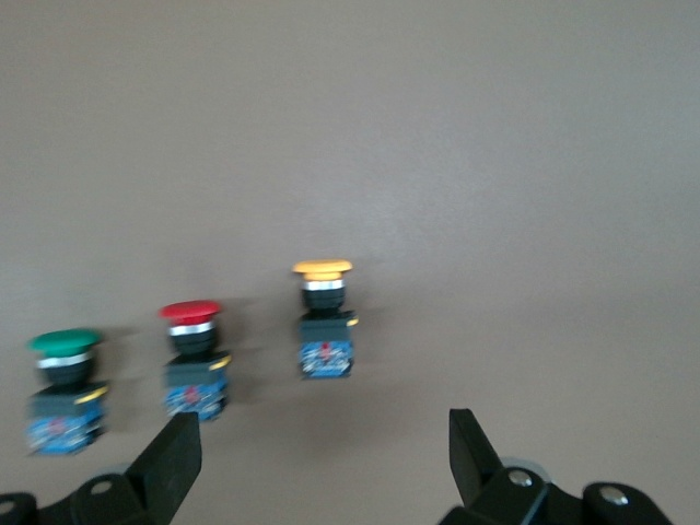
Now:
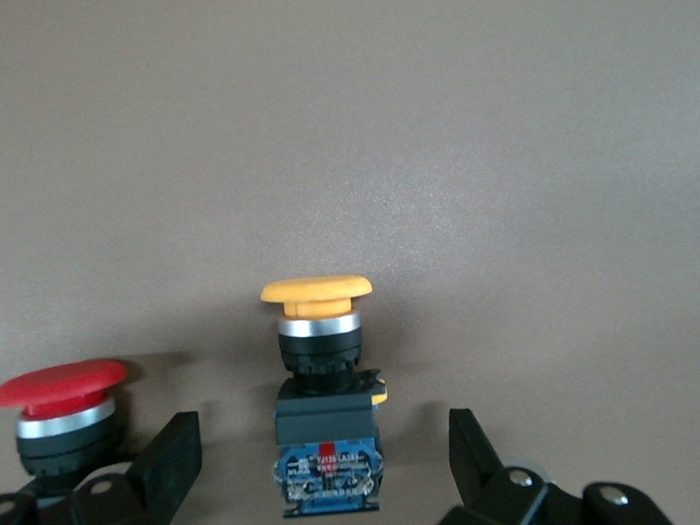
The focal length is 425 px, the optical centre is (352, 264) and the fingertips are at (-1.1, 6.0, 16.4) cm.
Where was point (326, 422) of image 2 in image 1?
[325, 333]
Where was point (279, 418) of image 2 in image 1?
[301, 330]
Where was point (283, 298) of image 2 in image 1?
[305, 270]
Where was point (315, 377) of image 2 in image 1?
[320, 310]
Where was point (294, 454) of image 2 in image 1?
[308, 347]
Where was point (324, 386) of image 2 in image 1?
[324, 314]
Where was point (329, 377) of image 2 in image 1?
[327, 310]
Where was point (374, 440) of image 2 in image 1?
[349, 342]
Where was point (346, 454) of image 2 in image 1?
[335, 348]
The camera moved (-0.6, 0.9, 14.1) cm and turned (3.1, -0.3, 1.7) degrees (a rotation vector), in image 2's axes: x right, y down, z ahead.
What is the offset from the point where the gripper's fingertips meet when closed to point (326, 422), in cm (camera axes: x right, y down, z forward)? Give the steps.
Same point in image 1: (325, 333)
Lens distortion: small
Corrected for the turn = (325, 333) rotated by (-3.1, 0.3, -1.7) degrees = (329, 358)
Parallax in y = 358 - 422 = -64 px
Pixels from centre = 358 - 264 = 94 px
Depth = (focal length * move down - pixels from centre * move ahead) / parallax = (425 * 0.9 - 94 * 14.1) / (-64) = (382.5 - 1325.4) / (-64) = -942.9 / (-64) = 14.7 cm
Right of the camera = (x - centre x) * depth / focal length = (326 - 352) * 14.7 / 425 = -0.9 cm
Down from the camera = (y - centre y) * depth / focal length = (422 - 264) * 14.7 / 425 = 5.5 cm
Offset = (right, down, depth) - fingertips = (-0.9, 5.5, 14.7) - (-1.1, 6.0, 16.4) = (0.2, -0.5, -1.7) cm
Would closing now pinch that exact spot? yes
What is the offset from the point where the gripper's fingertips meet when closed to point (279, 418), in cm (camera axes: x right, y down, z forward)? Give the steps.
Same point in image 1: (301, 330)
Lens distortion: small
Corrected for the turn = (301, 330) rotated by (-3.1, 0.3, -1.7) degrees = (305, 355)
Parallax in y = 355 - 418 = -63 px
Pixels from centre = 355 - 264 = 91 px
Depth = (focal length * move down - pixels from centre * move ahead) / parallax = (425 * 0.9 - 91 * 14.1) / (-63) = (382.5 - 1283.1) / (-63) = -900.6 / (-63) = 14.3 cm
Right of the camera = (x - centre x) * depth / focal length = (279 - 352) * 14.3 / 425 = -2.5 cm
Down from the camera = (y - centre y) * depth / focal length = (418 - 264) * 14.3 / 425 = 5.2 cm
Offset = (right, down, depth) - fingertips = (-2.5, 5.2, 14.3) - (-1.1, 6.0, 16.4) = (-1.4, -0.8, -2.1) cm
Would closing now pinch that exact spot? maybe
